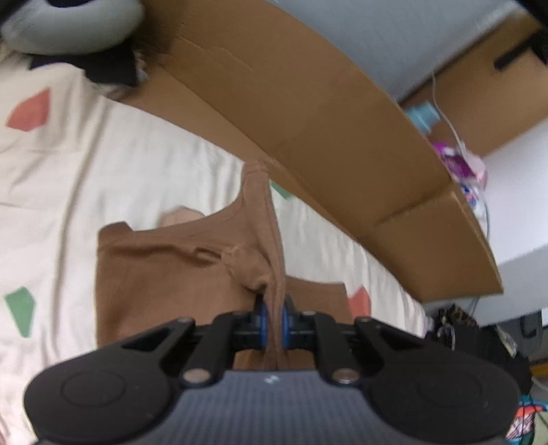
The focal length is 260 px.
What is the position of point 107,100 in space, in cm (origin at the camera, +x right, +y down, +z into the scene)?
(-23.9, -20.9, 27.2)

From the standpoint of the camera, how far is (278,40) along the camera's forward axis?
25.8 cm

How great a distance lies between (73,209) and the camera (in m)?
0.220

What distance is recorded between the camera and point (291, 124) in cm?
34.8

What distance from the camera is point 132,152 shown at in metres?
0.278

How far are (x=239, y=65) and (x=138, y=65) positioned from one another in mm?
197

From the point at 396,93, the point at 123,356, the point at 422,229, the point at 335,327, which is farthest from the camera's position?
the point at 422,229

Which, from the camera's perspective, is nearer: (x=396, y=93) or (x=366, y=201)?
(x=396, y=93)

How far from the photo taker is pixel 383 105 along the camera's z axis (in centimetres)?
26.3

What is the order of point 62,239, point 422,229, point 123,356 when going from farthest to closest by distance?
point 422,229
point 62,239
point 123,356

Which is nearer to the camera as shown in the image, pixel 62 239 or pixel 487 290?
pixel 62 239

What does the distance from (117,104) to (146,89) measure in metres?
0.082

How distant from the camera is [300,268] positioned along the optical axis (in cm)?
34.8

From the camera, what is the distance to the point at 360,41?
24.3cm

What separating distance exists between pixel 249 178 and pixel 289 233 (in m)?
0.195

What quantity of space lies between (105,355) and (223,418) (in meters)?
0.043

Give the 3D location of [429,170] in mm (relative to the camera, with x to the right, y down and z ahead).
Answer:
(215, -98, 287)

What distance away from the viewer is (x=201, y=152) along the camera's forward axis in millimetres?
331

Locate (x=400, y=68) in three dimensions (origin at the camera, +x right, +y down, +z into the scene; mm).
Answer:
(178, -239, 255)

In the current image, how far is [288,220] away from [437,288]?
31.2cm

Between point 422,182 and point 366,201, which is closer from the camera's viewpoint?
point 422,182

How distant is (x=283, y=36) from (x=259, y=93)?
100 mm

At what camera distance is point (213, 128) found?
38.5 cm
